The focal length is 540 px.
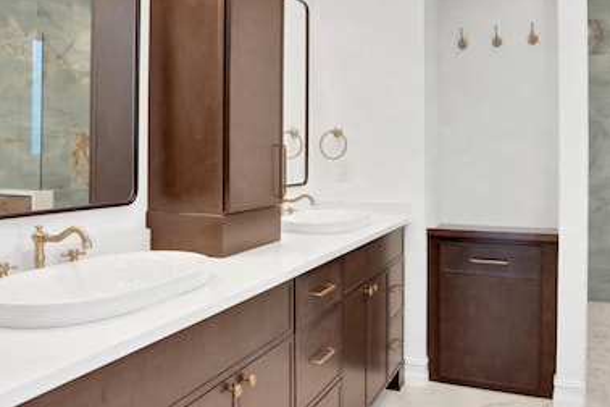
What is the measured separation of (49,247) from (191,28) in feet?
2.66

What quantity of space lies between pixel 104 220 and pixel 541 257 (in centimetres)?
202

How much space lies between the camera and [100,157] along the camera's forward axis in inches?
68.2

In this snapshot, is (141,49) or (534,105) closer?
(141,49)

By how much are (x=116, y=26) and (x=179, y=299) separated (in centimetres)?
97

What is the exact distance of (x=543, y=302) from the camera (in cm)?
265

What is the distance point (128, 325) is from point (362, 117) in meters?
2.09

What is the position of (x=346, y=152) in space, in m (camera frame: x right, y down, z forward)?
(0.23, -0.29, 3.00)

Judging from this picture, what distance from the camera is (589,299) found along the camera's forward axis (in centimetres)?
442

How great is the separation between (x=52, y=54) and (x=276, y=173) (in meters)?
0.87

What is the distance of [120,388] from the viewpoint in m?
1.05

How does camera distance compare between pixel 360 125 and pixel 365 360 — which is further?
pixel 360 125

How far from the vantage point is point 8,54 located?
1.45 metres

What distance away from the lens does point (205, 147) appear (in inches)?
70.5

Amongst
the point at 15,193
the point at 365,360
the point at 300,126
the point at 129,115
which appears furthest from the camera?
the point at 300,126

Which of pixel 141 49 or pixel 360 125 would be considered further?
pixel 360 125

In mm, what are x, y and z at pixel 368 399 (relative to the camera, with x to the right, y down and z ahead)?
(282, 845, 2407)

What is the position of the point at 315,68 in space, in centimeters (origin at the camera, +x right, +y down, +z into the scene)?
(6, -77, 302)

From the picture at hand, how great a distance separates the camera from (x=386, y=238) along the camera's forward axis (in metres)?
2.57

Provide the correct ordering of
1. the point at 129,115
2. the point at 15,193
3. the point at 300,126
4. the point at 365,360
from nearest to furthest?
1. the point at 15,193
2. the point at 129,115
3. the point at 365,360
4. the point at 300,126

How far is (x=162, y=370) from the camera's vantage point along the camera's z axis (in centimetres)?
115

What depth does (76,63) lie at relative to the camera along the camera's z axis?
1.64 m

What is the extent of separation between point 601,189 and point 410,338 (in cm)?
245
